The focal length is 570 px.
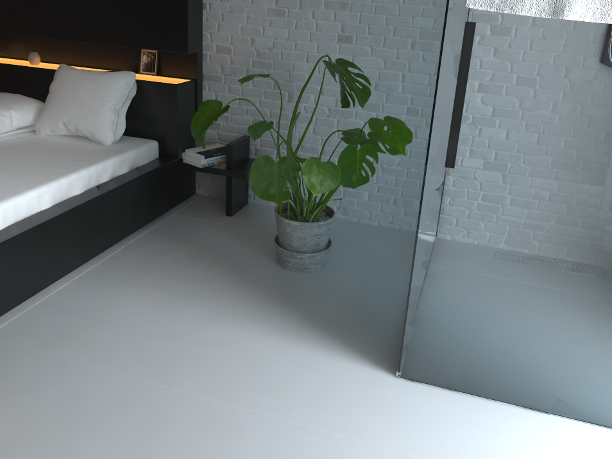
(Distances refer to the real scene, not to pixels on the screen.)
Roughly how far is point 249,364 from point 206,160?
1.53 m

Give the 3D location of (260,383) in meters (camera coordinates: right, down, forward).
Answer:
(-0.16, 0.54, 2.06)

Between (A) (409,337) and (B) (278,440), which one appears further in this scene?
(A) (409,337)

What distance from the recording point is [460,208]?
5.98ft

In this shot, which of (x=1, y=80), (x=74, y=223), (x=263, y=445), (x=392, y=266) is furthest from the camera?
(x=1, y=80)

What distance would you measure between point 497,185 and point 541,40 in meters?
0.45

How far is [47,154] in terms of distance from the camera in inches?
116

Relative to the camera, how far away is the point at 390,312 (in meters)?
2.55

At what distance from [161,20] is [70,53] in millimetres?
797

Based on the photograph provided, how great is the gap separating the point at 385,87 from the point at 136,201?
1.50 meters

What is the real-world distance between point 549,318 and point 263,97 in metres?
2.13

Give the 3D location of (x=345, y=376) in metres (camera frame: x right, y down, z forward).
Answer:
(0.14, 0.53, 2.12)

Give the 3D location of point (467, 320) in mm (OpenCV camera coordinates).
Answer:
(551, 309, 1962)

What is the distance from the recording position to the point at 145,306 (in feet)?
8.13

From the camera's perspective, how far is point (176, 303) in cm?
251

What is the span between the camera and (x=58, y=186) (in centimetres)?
259

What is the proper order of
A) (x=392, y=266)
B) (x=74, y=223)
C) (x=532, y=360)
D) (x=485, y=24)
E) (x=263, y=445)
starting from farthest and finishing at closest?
(x=392, y=266)
(x=74, y=223)
(x=532, y=360)
(x=263, y=445)
(x=485, y=24)

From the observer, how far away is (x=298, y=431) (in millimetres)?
1864

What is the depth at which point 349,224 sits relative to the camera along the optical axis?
11.3 ft

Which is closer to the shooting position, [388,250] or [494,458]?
[494,458]

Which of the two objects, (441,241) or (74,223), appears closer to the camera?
(441,241)

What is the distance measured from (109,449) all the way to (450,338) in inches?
45.3

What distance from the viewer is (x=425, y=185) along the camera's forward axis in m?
1.83
